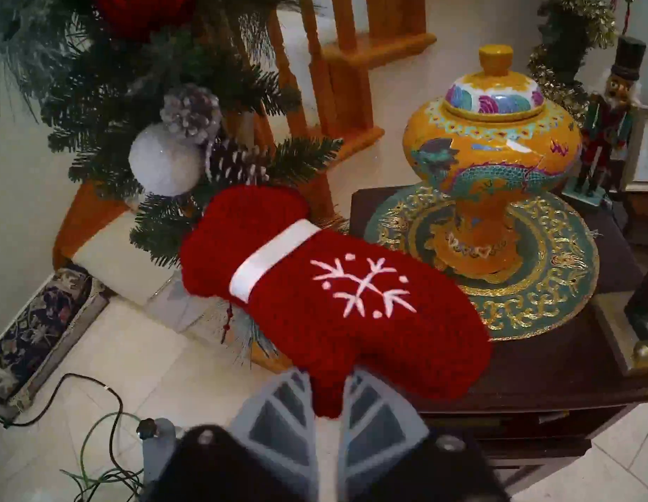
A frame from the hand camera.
Operator: What is the distance between the camera and the point at (191, 75) in cm?
Robot: I'd estimate 24.7 cm.
Operator: What distance is the point at (387, 109) from the camera at in cm?
Robot: 89.6 cm or so.
Operator: Tell me by how much the point at (192, 365) is farther from the camera than the point at (582, 86). (in cm)
Robot: By about 34.1 cm.
Operator: Could you check which is nearer to the camera, the point at (296, 346) or the point at (630, 470)?
Robot: The nearer one is the point at (296, 346).
Operator: What depth does the camera see the point at (604, 419) at in cm?
Robot: 32.9 cm, roughly.
